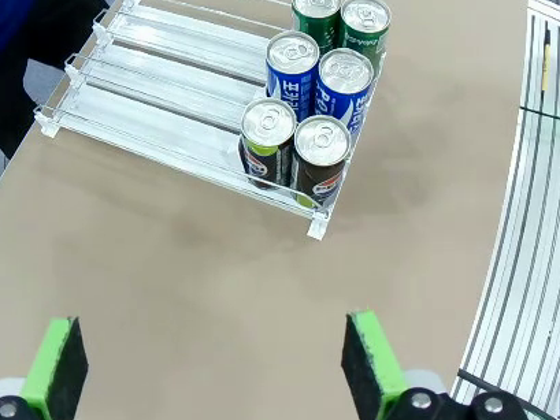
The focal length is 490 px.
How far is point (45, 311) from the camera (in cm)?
52.6
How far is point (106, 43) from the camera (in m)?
0.659
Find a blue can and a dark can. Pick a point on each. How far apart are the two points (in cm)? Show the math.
Blue can: pixel (293, 54), depth ≈ 45.7 cm
Dark can: pixel (270, 119), depth ≈ 44.9 cm
Offset in the image plane ≈ 6.9 cm
Depth offset = 45.7 - 44.9 = 0.8 cm
Straight-line distance = √(offset in the image plane² + depth offset²) = √(6.9² + 0.8²) = 6.9 cm
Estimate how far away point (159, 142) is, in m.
0.590
